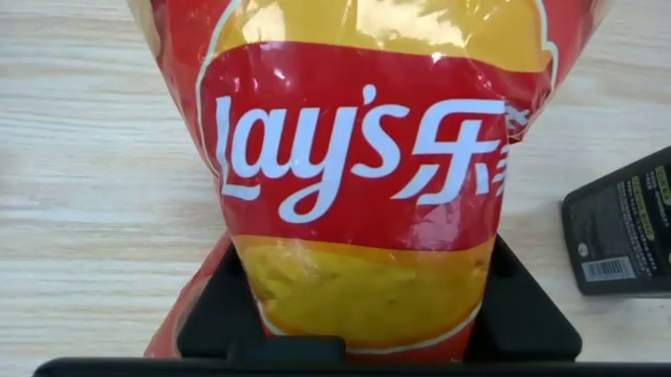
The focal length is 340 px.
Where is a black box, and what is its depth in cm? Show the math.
Location: (624, 236)
Endpoints: (615, 171), (615, 294)
Size in pixels = 294 − 171 = 123 px
Real size ≈ 6.6 cm
Distance = focal length × real size / size in pixels = 340 × 6.6 / 123 = 18.2 cm
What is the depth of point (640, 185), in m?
0.166
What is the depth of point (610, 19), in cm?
26.5
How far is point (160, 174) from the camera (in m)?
0.221
